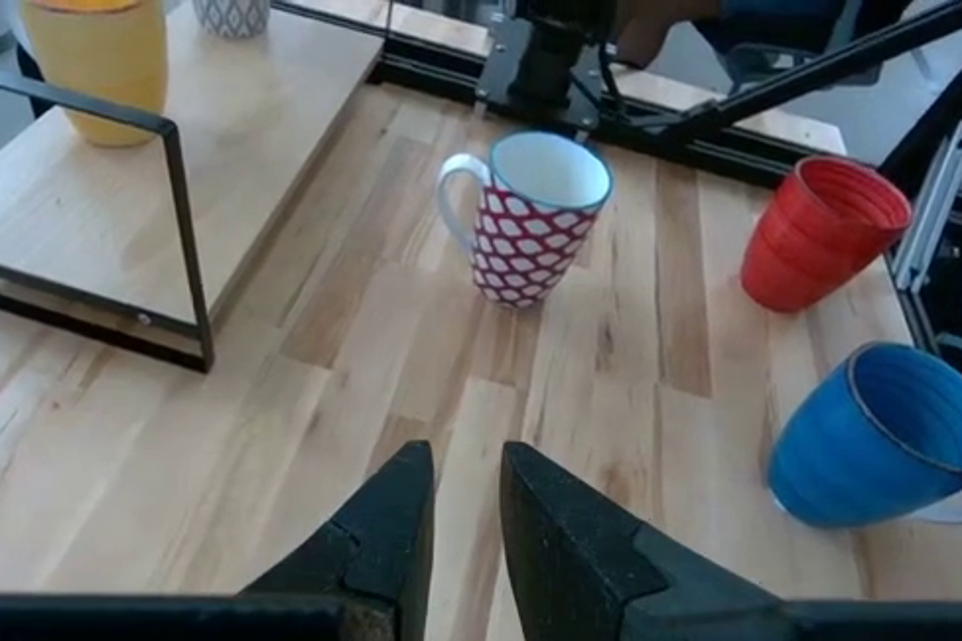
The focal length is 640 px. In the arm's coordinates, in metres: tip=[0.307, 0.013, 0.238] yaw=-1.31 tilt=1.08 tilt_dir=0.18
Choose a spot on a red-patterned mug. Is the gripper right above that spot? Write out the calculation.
Red-patterned mug: pixel (531, 213)
Spot straight below the gripper: below the picture
Offset right in the picture ≈ 0.084 m
Offset up in the picture ≈ 0.283 m
Picture right, in the arm's axes = (cos(yaw), sin(yaw)) = (cos(-1.31), sin(-1.31)) = (0.258, -0.966)
Picture up, in the arm's axes = (-sin(yaw), cos(yaw)) = (0.966, 0.258)
Move = offset right × picture right + offset up × picture up = 0.084 × (0.258, -0.966) + 0.283 × (0.966, 0.258) = (0.295, -0.008) m
Target = tip + move = (0.307, 0.013) + (0.295, -0.008) = (0.602, 0.005) m
Distance to move = √(0.295² + (-0.008)²) = 0.295 m
Lined up (within 0.02 m)? 0.295 ≥ 0.02, so no
